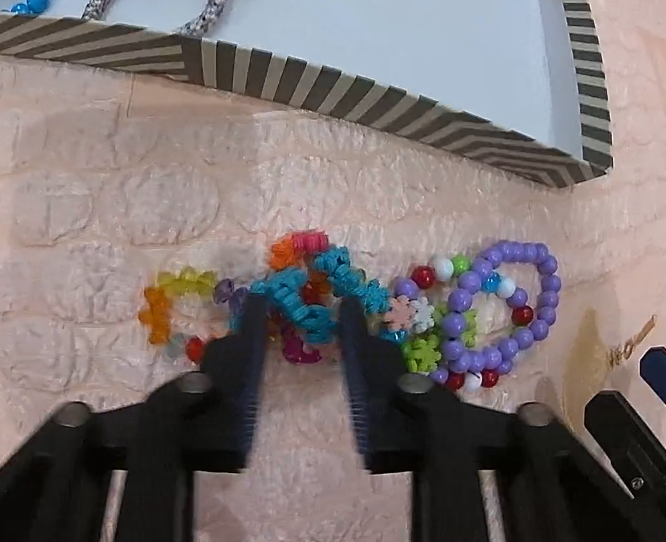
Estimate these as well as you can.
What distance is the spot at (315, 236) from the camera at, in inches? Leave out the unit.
5.5

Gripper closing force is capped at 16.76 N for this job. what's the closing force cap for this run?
The cap is 16.76 N.

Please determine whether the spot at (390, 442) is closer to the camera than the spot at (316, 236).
Yes.

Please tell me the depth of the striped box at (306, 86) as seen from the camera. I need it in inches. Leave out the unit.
4.9

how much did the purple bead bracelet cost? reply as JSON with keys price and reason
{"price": null, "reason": "can't tell the price from a photo"}

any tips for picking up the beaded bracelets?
Grip gently and lift slowly, since the strands overlap and could snag on each other or scatter beads if one snaps.

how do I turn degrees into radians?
Multiply the degrees by pi and divide by 180.

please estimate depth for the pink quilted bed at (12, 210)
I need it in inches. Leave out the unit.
4.5

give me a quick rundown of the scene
A black two-jaw gripper is over a cluster of colorful beaded bracelets lying on a pink quilted surface. A box or tray with striped sides sits at the top of the view, with a few more beaded or cord-like items in its left end.

